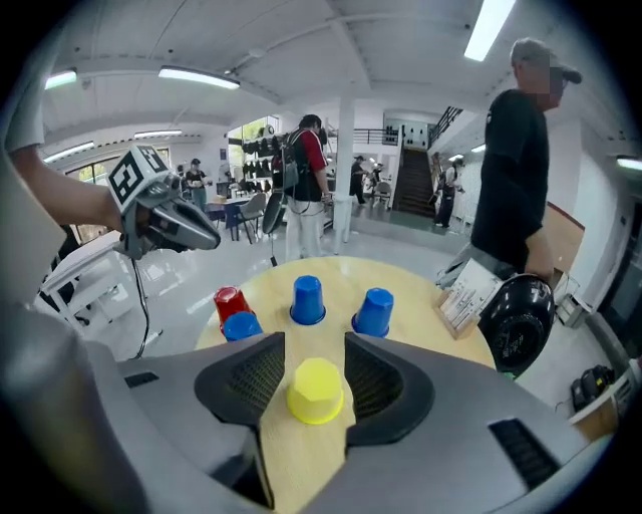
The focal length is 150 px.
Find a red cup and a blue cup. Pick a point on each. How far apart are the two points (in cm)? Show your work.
Red cup: at (231, 302), depth ≈ 22.8 cm
Blue cup: at (306, 311), depth ≈ 26.9 cm
Offset in the image plane ≈ 12.5 cm
Depth offset = 26.9 - 22.8 = 4.1 cm
Total distance = √(offset in the image plane² + depth offset²) = √(12.5² + 4.1²) = 13.2 cm
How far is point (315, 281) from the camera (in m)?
0.272
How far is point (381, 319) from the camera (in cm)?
23.2
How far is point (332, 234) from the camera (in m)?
2.788
